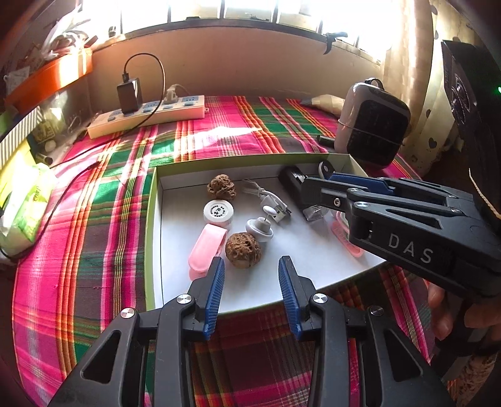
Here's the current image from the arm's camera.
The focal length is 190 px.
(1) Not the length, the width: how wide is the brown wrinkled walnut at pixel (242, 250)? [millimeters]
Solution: 27 mm
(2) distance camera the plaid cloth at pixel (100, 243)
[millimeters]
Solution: 153 mm
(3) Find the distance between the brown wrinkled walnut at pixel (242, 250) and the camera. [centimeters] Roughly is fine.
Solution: 14 cm
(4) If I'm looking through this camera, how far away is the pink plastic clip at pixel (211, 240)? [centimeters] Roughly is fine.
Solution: 14 cm
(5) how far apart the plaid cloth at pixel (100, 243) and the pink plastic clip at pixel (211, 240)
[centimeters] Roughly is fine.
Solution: 13 cm
